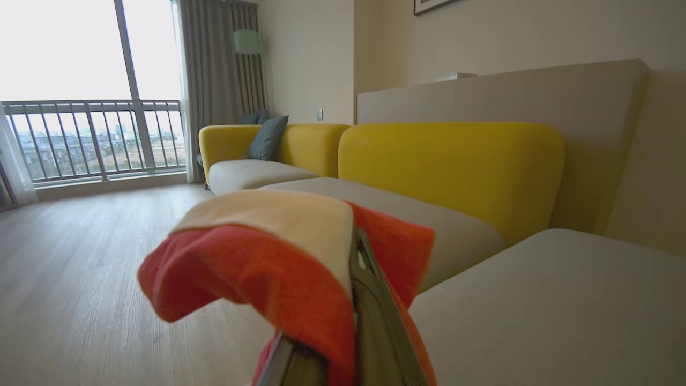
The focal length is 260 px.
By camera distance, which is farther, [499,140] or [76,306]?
[76,306]

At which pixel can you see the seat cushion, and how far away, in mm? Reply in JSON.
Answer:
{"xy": [562, 310], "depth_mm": 443}

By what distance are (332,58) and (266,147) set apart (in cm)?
89.3

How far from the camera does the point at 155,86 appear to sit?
9.678ft

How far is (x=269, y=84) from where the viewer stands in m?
3.177

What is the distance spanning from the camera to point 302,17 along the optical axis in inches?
94.70

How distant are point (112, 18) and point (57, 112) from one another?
1100mm

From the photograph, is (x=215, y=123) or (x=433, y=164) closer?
(x=433, y=164)

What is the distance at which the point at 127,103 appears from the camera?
283.5 centimetres

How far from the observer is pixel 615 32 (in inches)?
39.92

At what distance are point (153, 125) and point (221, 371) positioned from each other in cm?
319.8

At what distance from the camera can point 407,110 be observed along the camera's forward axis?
1.589m

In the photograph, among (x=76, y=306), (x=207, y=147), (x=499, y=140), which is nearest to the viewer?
(x=499, y=140)

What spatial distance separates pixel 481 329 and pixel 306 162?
1625 millimetres

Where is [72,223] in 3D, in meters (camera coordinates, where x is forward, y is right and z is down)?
(1.881, -1.993, 0.230)

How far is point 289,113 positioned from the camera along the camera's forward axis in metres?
2.820

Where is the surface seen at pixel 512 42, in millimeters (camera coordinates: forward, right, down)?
(1342, 880, -779)

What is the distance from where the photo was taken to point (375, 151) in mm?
1351
